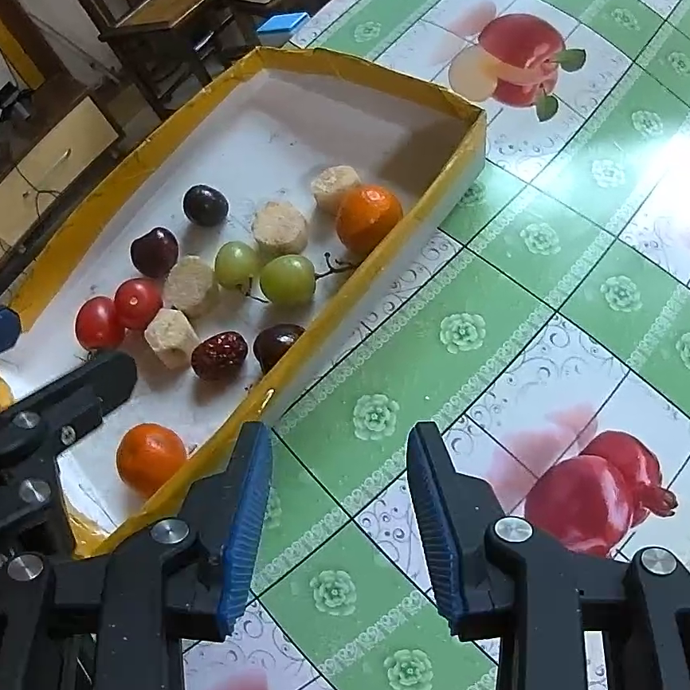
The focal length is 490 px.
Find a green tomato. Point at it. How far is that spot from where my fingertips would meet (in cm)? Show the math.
Where the fingertips would meet: pixel (334, 448), depth ≈ 12.9 cm
Green tomato: pixel (288, 281), depth ≈ 24.2 cm
Ahead = object depth − fingertip depth = 24.2 − 12.9 = 11.3 cm
Right of the fingertips ≈ -2.2 cm
Down from the fingertips ≈ -5.2 cm
Total distance = √(ahead² + right² + down²) = √(11.3² + (-2.2)² + (-5.2)²) = 12.6 cm
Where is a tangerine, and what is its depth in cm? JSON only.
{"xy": [151, 453], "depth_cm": 21.1}
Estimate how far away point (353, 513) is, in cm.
20.4
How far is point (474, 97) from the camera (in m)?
0.28
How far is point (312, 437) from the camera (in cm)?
22.6
